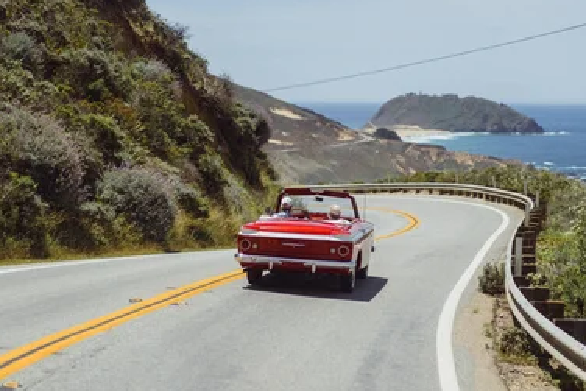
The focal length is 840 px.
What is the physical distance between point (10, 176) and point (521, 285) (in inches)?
387

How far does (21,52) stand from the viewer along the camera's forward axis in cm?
2123

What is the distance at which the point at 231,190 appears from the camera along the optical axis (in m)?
27.4

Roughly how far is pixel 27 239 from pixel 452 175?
1523 inches

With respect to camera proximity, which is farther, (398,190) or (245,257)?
(398,190)

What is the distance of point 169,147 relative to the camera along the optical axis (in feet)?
81.6

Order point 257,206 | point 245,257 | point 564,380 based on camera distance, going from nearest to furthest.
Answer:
point 564,380
point 245,257
point 257,206

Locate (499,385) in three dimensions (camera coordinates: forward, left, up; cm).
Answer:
(759, -190, -175)

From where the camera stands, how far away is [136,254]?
1770 centimetres

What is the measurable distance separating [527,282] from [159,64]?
843 inches

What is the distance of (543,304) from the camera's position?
29.7 feet

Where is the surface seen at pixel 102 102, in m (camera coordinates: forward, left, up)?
(23.45, 5.27, 2.58)

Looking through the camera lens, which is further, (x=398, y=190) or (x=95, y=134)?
(x=398, y=190)

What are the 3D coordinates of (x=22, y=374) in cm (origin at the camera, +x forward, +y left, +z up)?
(663, 211, -140)

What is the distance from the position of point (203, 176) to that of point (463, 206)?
1497 cm

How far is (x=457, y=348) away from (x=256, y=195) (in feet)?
84.0

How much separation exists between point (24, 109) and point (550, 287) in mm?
11678

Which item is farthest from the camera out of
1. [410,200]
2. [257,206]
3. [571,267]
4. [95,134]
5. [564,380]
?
[410,200]

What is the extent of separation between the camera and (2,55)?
67.4ft

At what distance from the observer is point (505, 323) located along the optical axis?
35.5 feet

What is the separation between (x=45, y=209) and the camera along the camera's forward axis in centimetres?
1616

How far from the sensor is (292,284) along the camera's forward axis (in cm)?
1267

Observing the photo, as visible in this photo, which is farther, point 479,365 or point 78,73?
point 78,73
